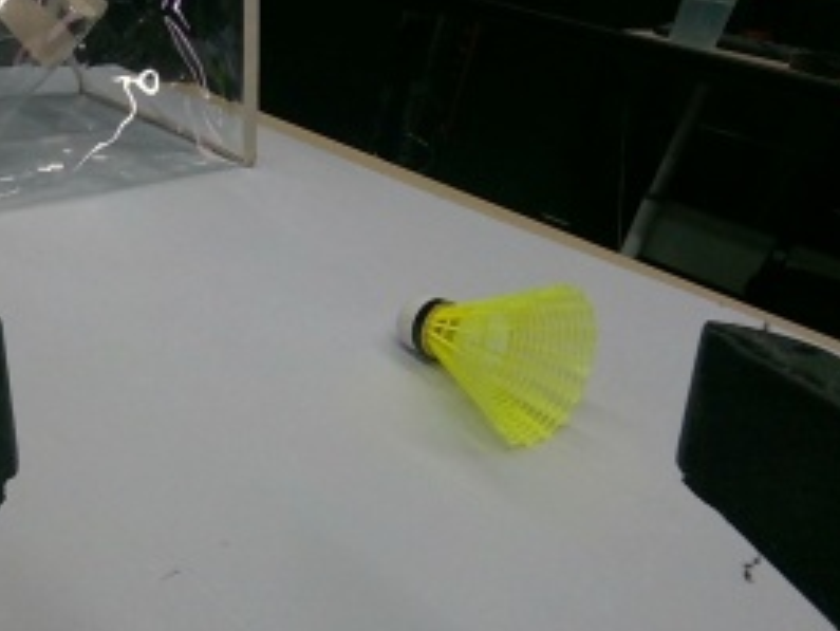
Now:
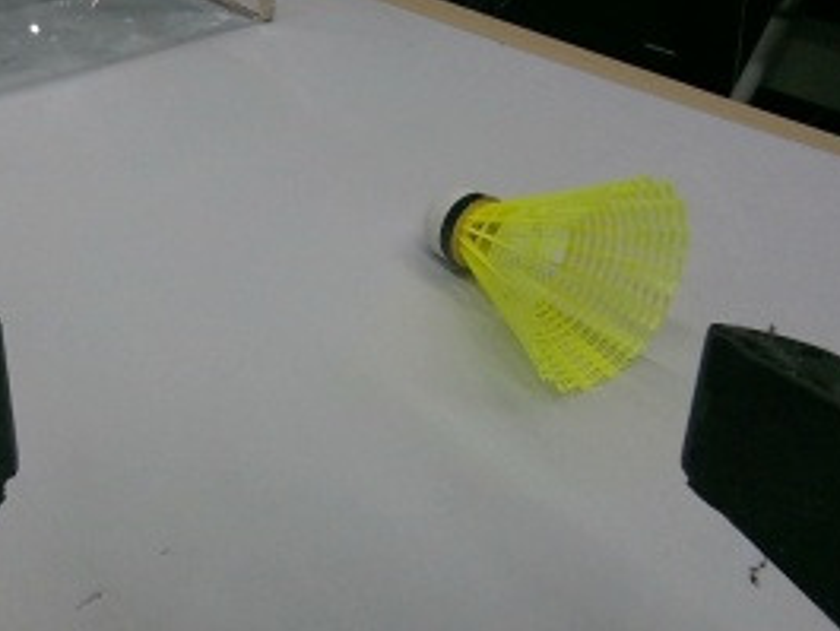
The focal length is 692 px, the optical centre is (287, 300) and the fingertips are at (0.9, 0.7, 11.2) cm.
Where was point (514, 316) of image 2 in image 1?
[474, 389]
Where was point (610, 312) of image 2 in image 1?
[542, 390]
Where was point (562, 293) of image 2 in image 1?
[507, 375]
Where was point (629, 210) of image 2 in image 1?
[553, 312]
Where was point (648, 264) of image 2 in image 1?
[568, 354]
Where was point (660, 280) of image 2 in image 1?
[578, 366]
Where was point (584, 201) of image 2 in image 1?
[520, 303]
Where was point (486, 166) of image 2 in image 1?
[436, 286]
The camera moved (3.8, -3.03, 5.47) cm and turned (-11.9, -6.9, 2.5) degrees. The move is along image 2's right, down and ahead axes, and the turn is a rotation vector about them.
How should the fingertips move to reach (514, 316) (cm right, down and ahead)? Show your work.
Same point in image 1: (474, 389)
Lens distortion: small
Without the rotation = (474, 389) rotated by (11.9, 6.9, -2.5) degrees = (567, 235)
Disparity in y = 235 - 316 = -81 px
Pixels from centre = 235 - 300 = -65 px
Depth = (focal length * move down - pixels from centre * move ahead) / disparity = (692 * (-3.03) - (-65) * 5.47) / (-81) = (-2096.76 - (-355.55)) / (-81) = -1741.21 / (-81) = 21.5 cm
Right of the camera = (x - centre x) * depth / focal length = (514 - 287) * 21.5 / 692 = 7.1 cm
Down from the camera = (y - centre y) * depth / focal length = (316 - 300) * 21.5 / 692 = 0.5 cm
Offset = (right, down, depth) - fingertips = (7.1, 0.5, 21.5) - (0.9, 0.7, 11.2) = (6.2, -0.2, 10.3) cm
Between the fingers? no
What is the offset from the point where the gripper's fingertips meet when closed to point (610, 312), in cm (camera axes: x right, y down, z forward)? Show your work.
Same point in image 1: (542, 390)
Lens distortion: small
Without the rotation = (542, 390) rotated by (11.9, 6.9, -2.5) degrees = (641, 233)
Disparity in y = 233 - 312 = -79 px
Pixels from centre = 233 - 300 = -67 px
Depth = (focal length * move down - pixels from centre * move ahead) / disparity = (692 * (-3.03) - (-67) * 5.47) / (-79) = (-2096.76 - (-366.49)) / (-79) = -1730.27 / (-79) = 21.9 cm
Right of the camera = (x - centre x) * depth / focal length = (610 - 287) * 21.9 / 692 = 10.2 cm
Down from the camera = (y - centre y) * depth / focal length = (312 - 300) * 21.9 / 692 = 0.4 cm
Offset = (right, down, depth) - fingertips = (10.2, 0.4, 21.9) - (0.9, 0.7, 11.2) = (9.3, -0.3, 10.7) cm
Between the fingers? no
